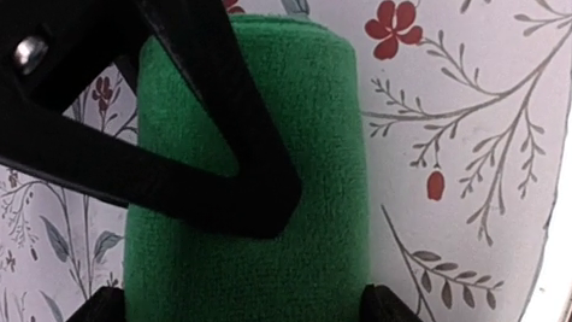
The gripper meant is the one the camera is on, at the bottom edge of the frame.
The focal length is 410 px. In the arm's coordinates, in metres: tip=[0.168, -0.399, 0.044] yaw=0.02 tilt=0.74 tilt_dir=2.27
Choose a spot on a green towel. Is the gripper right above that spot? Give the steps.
Green towel: pixel (258, 299)
Spot straight below the gripper: (243, 308)
Gap right in the picture ≈ 0.007 m
Gap up in the picture ≈ 0.006 m
Picture right, in the arm's axes = (cos(yaw), sin(yaw)) = (cos(0.02), sin(0.02)) = (1.000, 0.020)
Picture up, in the arm's axes = (-sin(yaw), cos(yaw)) = (-0.020, 1.000)
Move = gap right × picture right + gap up × picture up = 0.007 × (1.000, 0.020) + 0.006 × (-0.020, 1.000) = (0.007, 0.006) m
Target = tip + move = (0.168, -0.399) + (0.007, 0.006) = (0.175, -0.393) m
Length of the move = √(0.007² + 0.006²) = 0.009 m
Lined up (within 0.02 m)? 0.009 < 0.02, so yes
